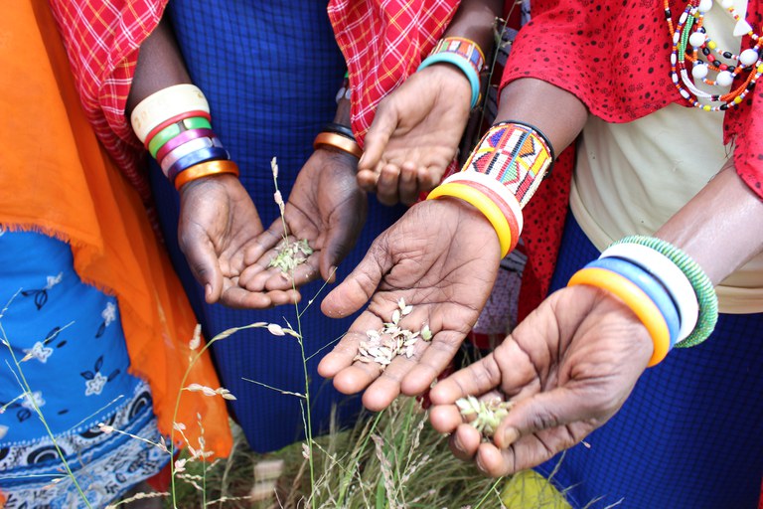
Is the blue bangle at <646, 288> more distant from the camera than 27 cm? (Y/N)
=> Y
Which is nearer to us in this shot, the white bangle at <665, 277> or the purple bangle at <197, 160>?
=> the white bangle
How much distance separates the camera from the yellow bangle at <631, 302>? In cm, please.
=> 66.7 cm
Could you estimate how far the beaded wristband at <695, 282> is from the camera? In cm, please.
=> 66.9 cm
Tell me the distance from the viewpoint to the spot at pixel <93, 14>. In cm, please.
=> 84.0 cm
